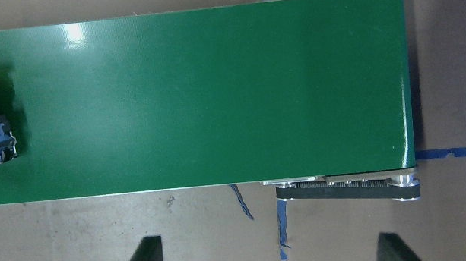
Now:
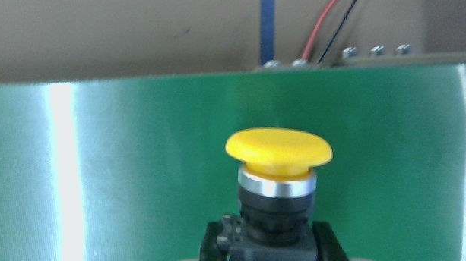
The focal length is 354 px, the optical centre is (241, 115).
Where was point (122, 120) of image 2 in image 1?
[178, 36]
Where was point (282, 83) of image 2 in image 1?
[272, 8]
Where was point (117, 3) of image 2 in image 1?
out of view
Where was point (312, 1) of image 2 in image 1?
out of view
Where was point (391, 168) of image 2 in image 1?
[344, 58]
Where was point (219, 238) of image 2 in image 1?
on the gripper
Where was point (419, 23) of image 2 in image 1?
out of view
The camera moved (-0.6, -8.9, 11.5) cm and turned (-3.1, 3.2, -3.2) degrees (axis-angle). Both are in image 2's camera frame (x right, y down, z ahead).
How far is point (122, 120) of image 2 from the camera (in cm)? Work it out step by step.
Match in image 1: (178, 36)
Lens distortion: small
Corrected for the turn = (178, 36) rotated by (3.1, -3.2, 3.2) degrees = (162, 11)
Disparity in y = 11 - 120 = -109 px
Pixels from centre = 11 - 115 = -104 px
Depth = (focal length * move down - pixels from centre * move ahead) / disparity = (354 * (-8.9) - (-104) * 11.5) / (-109) = (-3150.6 - (-1196)) / (-109) = -1954.6 / (-109) = 17.9 cm
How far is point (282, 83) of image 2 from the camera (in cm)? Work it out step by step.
Match in image 1: (272, 8)
Lens distortion: small
Corrected for the turn = (272, 8) rotated by (3.1, -3.2, 3.2) degrees = (259, -11)
Disparity in y = -11 - 83 = -94 px
Pixels from centre = -11 - 115 = -126 px
Depth = (focal length * move down - pixels from centre * move ahead) / disparity = (354 * (-8.9) - (-126) * 11.5) / (-94) = (-3150.6 - (-1449)) / (-94) = -1701.6 / (-94) = 18.1 cm
